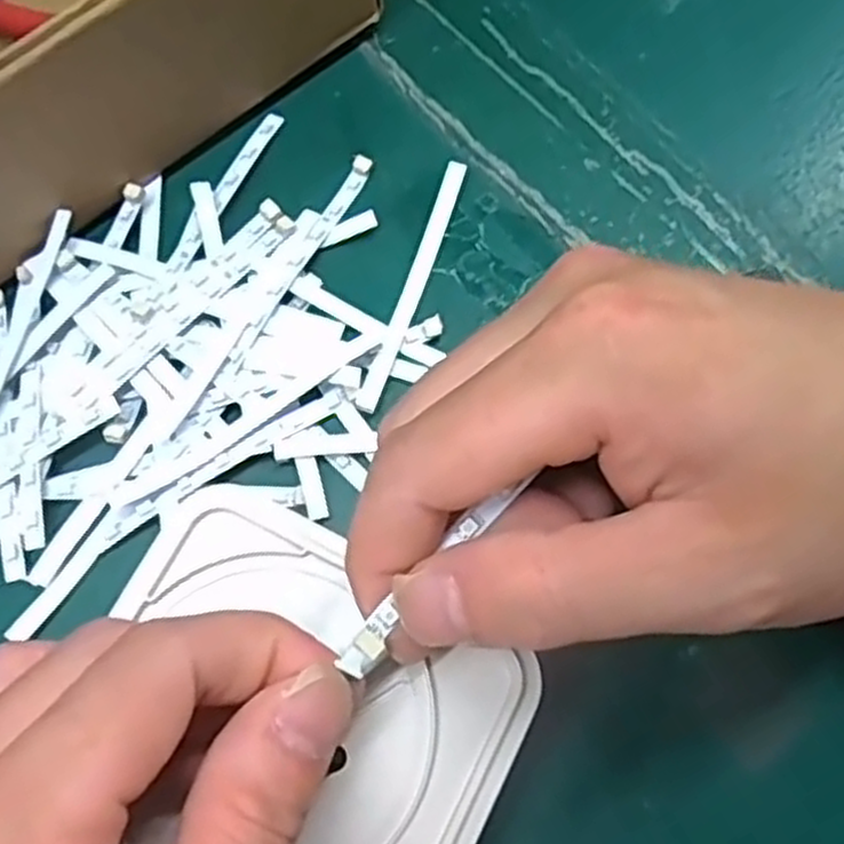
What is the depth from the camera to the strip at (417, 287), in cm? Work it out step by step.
Edge pixels: (461, 163), (361, 412)
Physical span across the view ≈ 8.3 cm
Span in the image = √((461 - 361)² + (412 - 163)²) = 268 px
Focal length ≈ 870 px
Depth = focal length · physical span / span in the image = 870 · 8.3 / 268 = 26.9 cm
